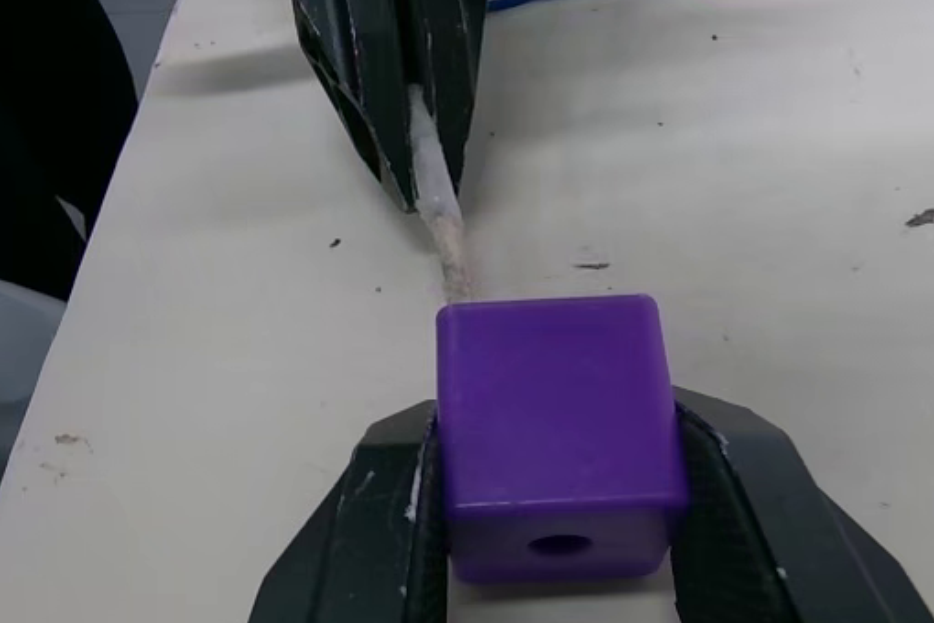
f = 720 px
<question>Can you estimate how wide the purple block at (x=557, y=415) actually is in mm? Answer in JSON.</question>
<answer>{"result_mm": 26}</answer>
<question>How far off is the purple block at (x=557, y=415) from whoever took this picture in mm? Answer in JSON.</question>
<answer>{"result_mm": 81}</answer>
